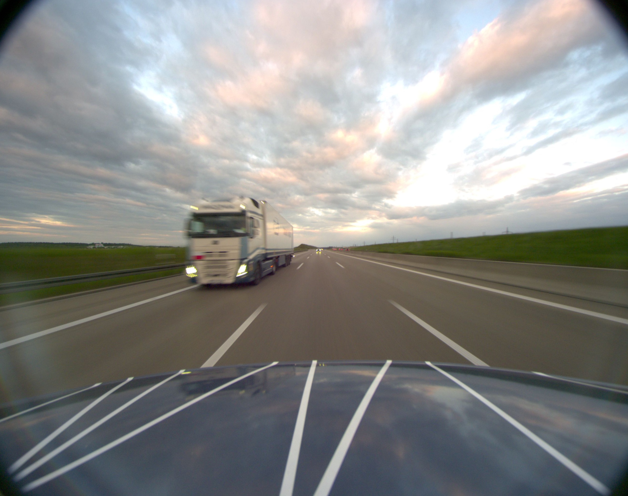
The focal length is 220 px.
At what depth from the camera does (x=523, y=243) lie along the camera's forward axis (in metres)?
33.5

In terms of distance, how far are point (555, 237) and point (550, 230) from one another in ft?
10.7

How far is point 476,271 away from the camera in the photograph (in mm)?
9661

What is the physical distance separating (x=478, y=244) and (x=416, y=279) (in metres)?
41.8

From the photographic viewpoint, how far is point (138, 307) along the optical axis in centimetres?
671

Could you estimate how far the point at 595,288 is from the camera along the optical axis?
5.49 m

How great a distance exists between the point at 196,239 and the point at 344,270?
34.8ft

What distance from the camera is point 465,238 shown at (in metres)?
50.7

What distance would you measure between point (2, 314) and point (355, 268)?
16377 mm

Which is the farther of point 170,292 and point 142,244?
point 142,244

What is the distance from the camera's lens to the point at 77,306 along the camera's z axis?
701 cm

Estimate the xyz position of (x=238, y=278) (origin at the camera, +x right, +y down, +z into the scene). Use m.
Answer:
(-2.93, 1.05, 8.41)

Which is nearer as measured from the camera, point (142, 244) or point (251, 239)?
point (251, 239)

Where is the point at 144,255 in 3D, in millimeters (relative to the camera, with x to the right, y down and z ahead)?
(-12169, 386, 15717)

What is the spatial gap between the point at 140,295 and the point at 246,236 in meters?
4.76

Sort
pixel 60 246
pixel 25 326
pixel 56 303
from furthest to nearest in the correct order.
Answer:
pixel 60 246
pixel 56 303
pixel 25 326

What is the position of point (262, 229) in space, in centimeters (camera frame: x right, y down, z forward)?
(-255, -101, 1074)

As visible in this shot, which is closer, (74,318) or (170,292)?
(74,318)

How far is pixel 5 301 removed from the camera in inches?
263

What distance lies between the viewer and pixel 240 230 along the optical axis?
969cm

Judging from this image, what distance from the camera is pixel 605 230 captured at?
2548 centimetres

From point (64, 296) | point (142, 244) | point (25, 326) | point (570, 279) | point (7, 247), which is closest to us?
point (25, 326)

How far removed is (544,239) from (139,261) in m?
47.0
